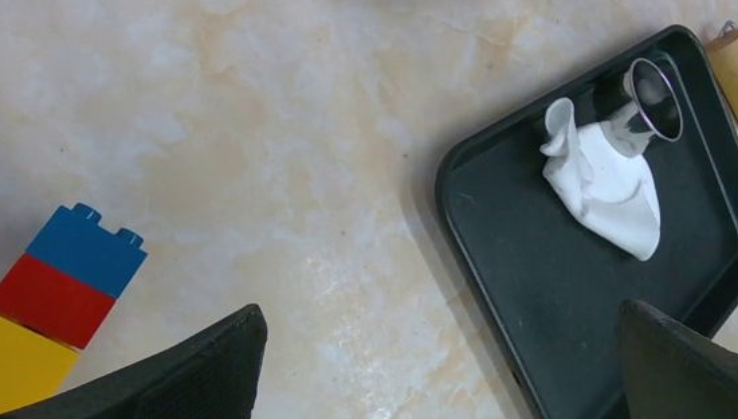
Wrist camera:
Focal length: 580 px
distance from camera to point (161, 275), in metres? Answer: Looks like 0.279 m.
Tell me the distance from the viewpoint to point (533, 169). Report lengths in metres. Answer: Point (533, 169) sits about 0.402 m away.
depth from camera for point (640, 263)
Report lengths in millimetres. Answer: Somewhere near 445 mm.
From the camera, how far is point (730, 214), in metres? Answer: Its depth is about 0.520 m.
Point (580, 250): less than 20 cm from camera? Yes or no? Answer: No.
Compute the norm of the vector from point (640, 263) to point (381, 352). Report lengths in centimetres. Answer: That's roughly 24.7 cm.
